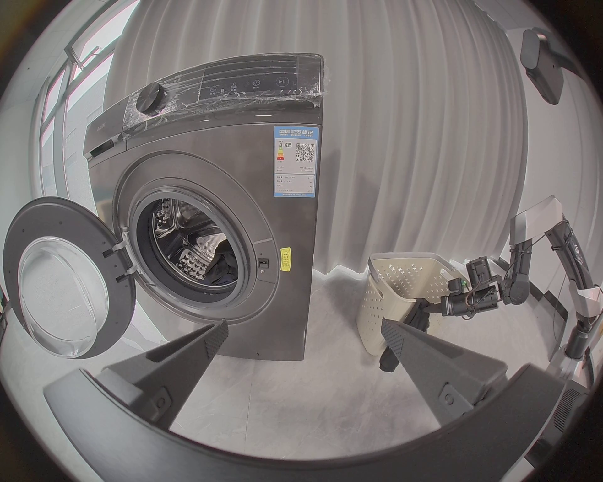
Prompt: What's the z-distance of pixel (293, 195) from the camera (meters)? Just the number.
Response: 0.258

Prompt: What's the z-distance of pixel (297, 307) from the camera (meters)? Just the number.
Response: 0.378

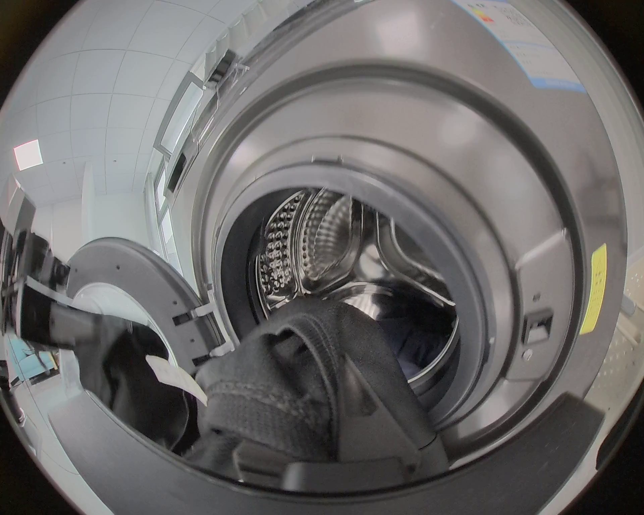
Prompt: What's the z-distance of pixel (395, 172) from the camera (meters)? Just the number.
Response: 0.092

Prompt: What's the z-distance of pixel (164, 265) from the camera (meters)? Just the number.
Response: 0.232

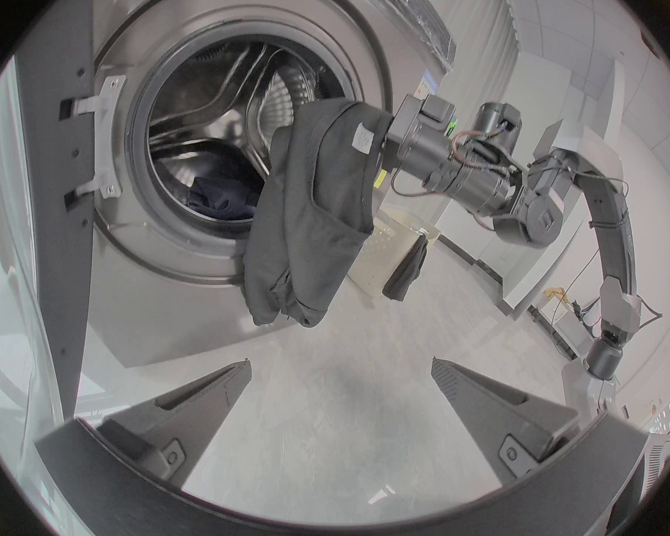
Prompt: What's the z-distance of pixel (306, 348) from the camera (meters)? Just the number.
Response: 0.537

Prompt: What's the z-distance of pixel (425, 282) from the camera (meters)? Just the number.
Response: 1.183

